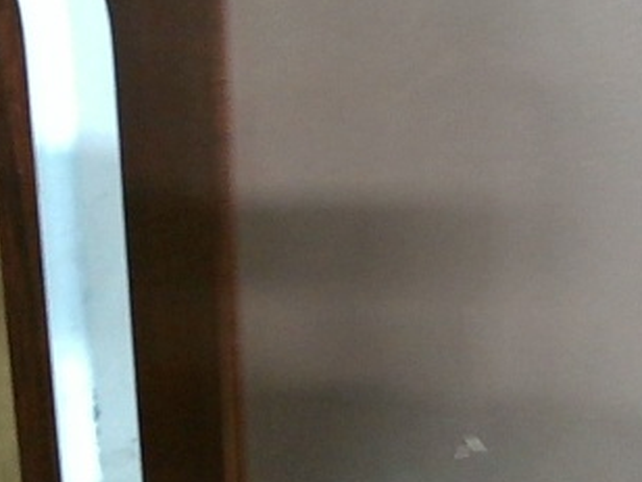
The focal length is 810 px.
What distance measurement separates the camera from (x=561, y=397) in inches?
10.22

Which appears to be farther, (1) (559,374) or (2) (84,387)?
(1) (559,374)

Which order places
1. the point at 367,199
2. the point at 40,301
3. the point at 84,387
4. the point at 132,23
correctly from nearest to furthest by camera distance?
the point at 84,387
the point at 40,301
the point at 132,23
the point at 367,199

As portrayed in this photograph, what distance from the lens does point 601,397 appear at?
0.255 metres

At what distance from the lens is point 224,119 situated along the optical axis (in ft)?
0.927

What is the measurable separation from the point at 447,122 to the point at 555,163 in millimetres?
37

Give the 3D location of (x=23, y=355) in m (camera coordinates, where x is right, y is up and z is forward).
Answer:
(-0.056, -0.022, 0.160)

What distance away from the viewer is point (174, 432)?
0.256 metres

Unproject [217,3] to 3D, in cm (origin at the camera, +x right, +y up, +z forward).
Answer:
(-3.4, 8.0, 27.7)

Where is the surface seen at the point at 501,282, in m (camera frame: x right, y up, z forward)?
(0.059, -0.014, 0.260)

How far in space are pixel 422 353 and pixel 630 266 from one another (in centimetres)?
7.5

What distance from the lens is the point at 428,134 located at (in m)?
0.261

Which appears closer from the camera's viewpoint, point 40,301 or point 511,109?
point 40,301

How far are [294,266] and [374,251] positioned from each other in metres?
0.029

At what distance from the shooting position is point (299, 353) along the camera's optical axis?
28.9cm

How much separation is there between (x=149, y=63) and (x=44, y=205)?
12.0 centimetres

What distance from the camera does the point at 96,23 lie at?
0.127m

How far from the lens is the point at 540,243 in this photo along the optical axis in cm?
25.4

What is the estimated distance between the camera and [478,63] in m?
0.252

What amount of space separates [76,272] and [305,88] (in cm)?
16.1

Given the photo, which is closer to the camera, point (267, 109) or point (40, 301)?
point (40, 301)

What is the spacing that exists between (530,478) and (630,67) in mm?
138

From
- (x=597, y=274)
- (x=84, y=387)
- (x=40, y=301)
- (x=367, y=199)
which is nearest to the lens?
(x=84, y=387)
